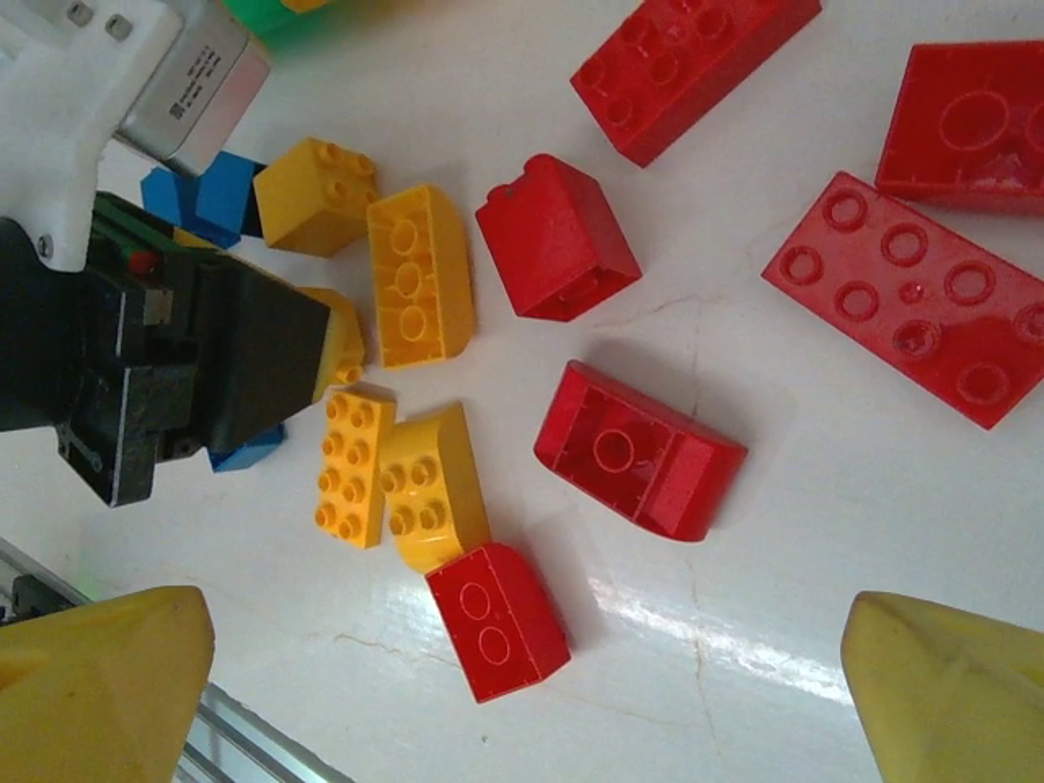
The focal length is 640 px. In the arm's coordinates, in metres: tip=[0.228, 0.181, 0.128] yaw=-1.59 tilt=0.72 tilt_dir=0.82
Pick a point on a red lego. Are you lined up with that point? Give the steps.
Red lego: pixel (919, 294)
Where the gripper would land if lowered vertically: (739, 502)
Error right in the image ≈ 0.045 m
Error up in the image ≈ 0.057 m
Image right, in the arm's axes = (cos(yaw), sin(yaw)) = (cos(-1.59), sin(-1.59)) = (-0.019, -1.000)
Image up, in the arm's axes = (-sin(yaw), cos(yaw)) = (1.000, -0.019)
Move = error right × image right + error up × image up = 0.045 × (-0.019, -1.000) + 0.057 × (1.000, -0.019) = (0.056, -0.046) m
Target = tip + move = (0.228, 0.181) + (0.056, -0.046) = (0.284, 0.135) m
Distance to move = √(0.056² + (-0.046)²) = 0.072 m
Lined up (within 0.02 m)? 0.072 ≥ 0.02, so no
